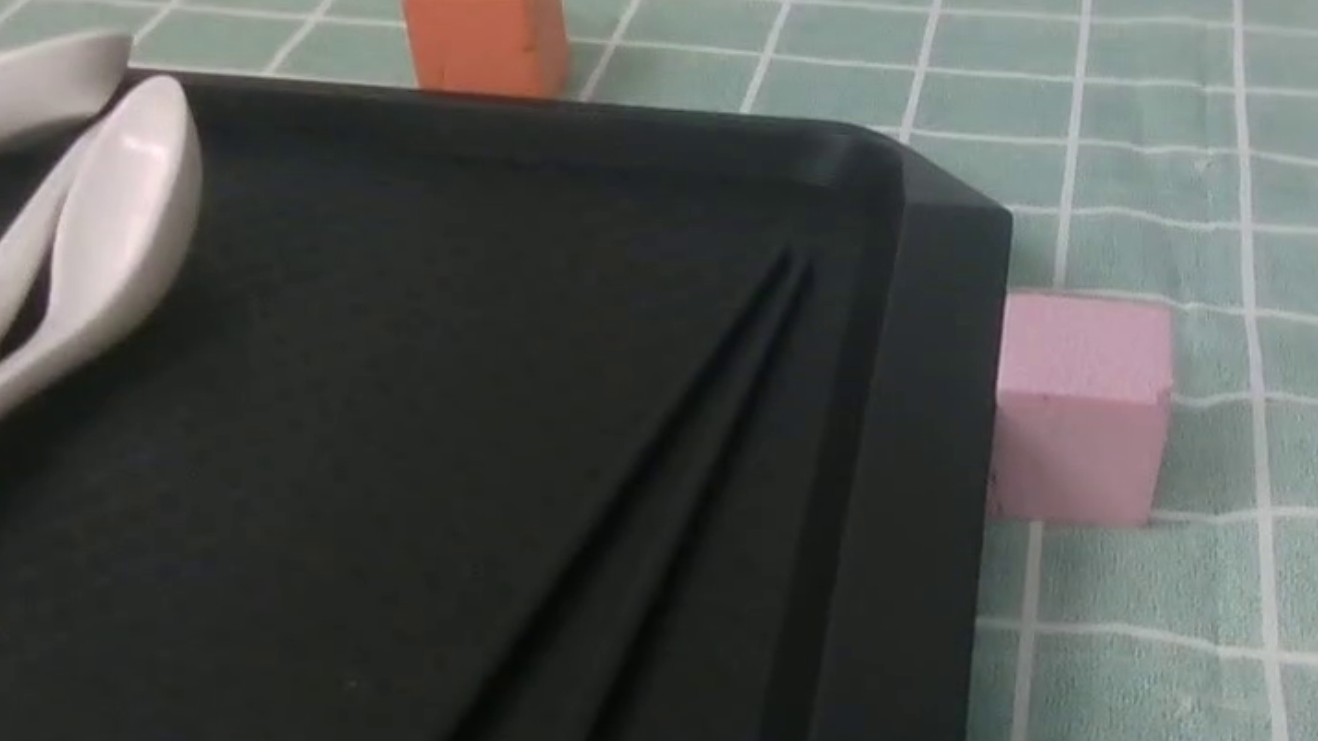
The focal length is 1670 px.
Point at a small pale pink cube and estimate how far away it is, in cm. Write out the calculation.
Position in the image: (1079, 404)
Edges: (1074, 524), (1093, 298)
Apparent span = √((1093 − 1074)² + (524 − 298)²) = 227 px
True span ≈ 4.5 cm
Distance = focal length × true span ÷ apparent span = 1670 × 4.5 ÷ 227 = 33.1 cm
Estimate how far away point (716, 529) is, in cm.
32.6
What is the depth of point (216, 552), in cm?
32.3
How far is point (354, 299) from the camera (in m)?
0.384
